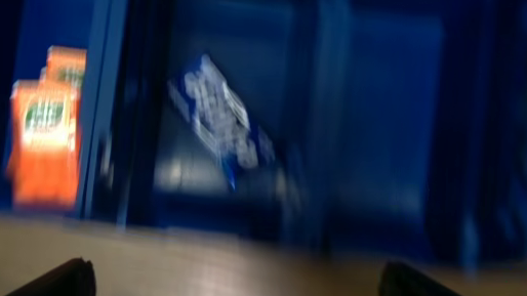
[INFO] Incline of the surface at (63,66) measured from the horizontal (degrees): 39
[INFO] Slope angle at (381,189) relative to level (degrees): 4
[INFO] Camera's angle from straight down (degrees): 7
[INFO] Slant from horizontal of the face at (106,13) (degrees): 8
